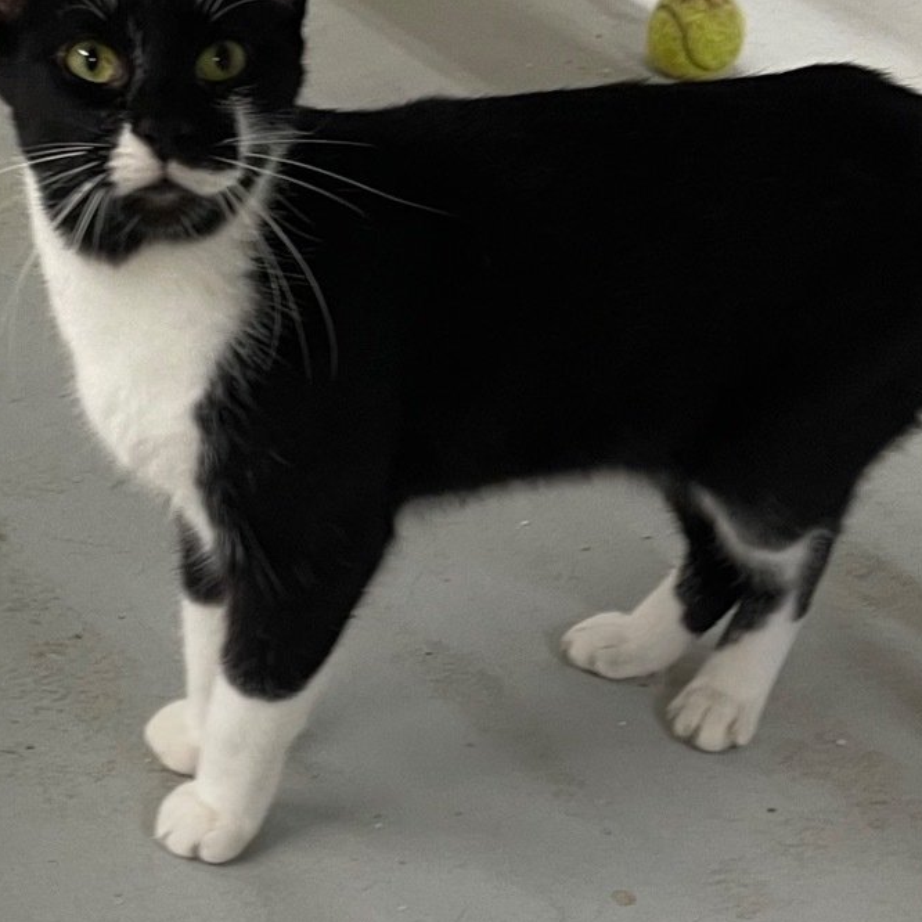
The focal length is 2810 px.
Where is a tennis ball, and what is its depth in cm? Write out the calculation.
Location: (695, 31)
Edges: (651, 62), (737, 4)
Span in pixels = √((737 − 651)² + (62 − 4)²) = 104 px
Real span ≈ 6.5 cm
Distance from the camera = focal length × real span ÷ span in pixels = 2810 × 6.5 ÷ 104 = 175.6 cm
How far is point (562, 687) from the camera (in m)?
1.326
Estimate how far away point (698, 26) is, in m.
1.757
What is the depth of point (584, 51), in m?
1.802
